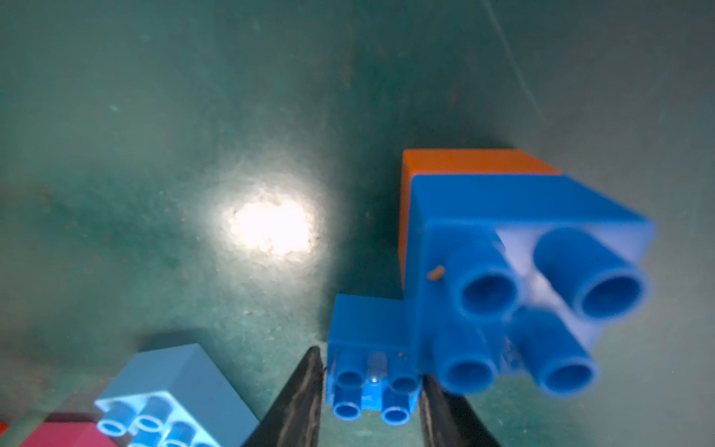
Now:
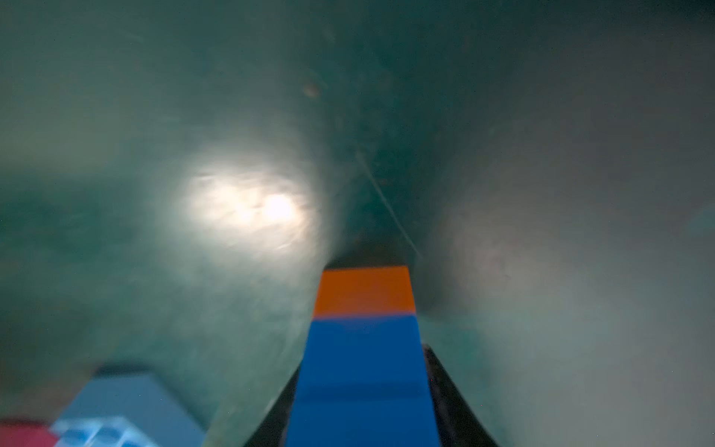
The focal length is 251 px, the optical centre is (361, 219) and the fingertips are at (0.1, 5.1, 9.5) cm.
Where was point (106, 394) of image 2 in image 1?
[149, 368]
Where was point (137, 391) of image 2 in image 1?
[182, 363]
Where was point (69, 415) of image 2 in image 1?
[110, 394]
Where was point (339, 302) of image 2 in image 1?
[445, 164]
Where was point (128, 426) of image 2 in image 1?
[174, 406]
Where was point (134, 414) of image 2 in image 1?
[180, 391]
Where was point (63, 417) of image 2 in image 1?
[104, 397]
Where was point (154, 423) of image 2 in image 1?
[202, 404]
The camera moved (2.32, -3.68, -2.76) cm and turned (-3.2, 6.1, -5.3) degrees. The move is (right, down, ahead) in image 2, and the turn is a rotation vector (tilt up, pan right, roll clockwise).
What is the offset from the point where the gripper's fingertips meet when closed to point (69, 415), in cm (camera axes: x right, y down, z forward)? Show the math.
Match in image 1: (110, 394)
Lens distortion: small, but non-square pixels can throw off triangulation
Estimated depth ≈ 11.7 cm
Right of the camera ≈ -13.7 cm
Down from the camera ≈ 8.5 cm
From the fingertips = (right, down, depth) - fingertips = (-13.7, 8.5, 11.7) - (0.1, 5.1, 9.5) = (-13.8, 3.4, 2.2) cm
If I closed now, would that point be between the fingertips? no
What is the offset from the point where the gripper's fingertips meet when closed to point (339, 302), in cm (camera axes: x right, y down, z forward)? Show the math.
Match in image 1: (445, 164)
Lens distortion: small
Without the rotation = (445, 164) rotated by (3.2, -6.1, 5.3) degrees = (422, 158)
Shift in y = 158 - 302 = -144 px
Pixels from centre = 158 - 219 = -61 px
Depth = (focal length × move down - pixels from centre × move ahead) / shift = (251 × (-3.68) - (-61) × (-2.76)) / (-144) = (-923.68 - 168.36) / (-144) = -1092.04 / (-144) = 7.6 cm
Right of the camera ≈ -0.7 cm
Down from the camera ≈ 2.3 cm
From the fingertips = (right, down, depth) - fingertips = (-0.7, 2.3, 7.6) - (0.1, 5.1, 9.5) = (-0.8, -2.8, -1.9) cm
If I closed now, would that point be between the fingertips? no
